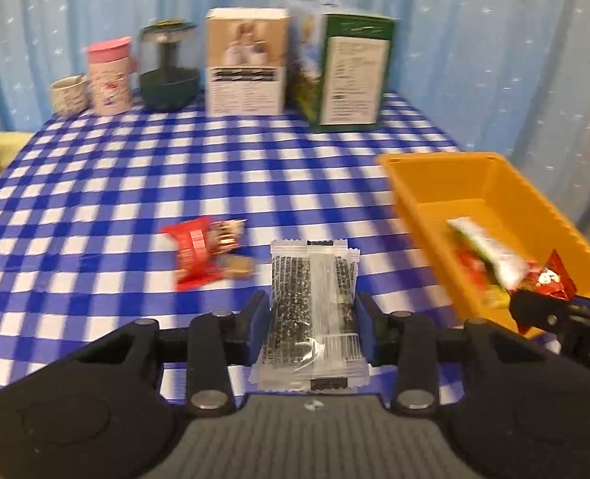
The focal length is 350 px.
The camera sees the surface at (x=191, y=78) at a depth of 60.2 cm.
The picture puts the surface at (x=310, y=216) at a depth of 42.3 cm.
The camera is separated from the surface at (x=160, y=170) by 46.4 cm.
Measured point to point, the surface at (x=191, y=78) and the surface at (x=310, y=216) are 39.6 cm apart.
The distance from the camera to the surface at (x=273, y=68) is 55.9 cm.
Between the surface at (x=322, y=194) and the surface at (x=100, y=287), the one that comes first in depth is the surface at (x=100, y=287).
